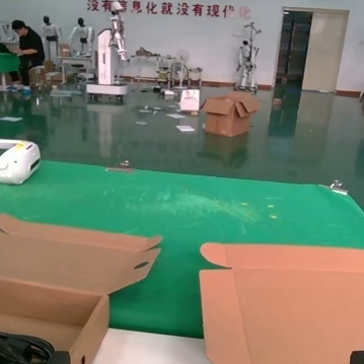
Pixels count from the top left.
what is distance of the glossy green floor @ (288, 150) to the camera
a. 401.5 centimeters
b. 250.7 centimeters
a
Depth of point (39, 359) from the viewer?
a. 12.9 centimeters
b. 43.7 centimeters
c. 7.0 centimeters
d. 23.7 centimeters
b
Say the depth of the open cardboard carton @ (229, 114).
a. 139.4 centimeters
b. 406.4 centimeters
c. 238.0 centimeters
b
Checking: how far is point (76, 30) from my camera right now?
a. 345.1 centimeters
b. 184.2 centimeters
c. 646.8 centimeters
c
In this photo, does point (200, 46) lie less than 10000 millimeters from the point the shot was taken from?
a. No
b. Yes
b
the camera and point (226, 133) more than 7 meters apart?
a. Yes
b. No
b
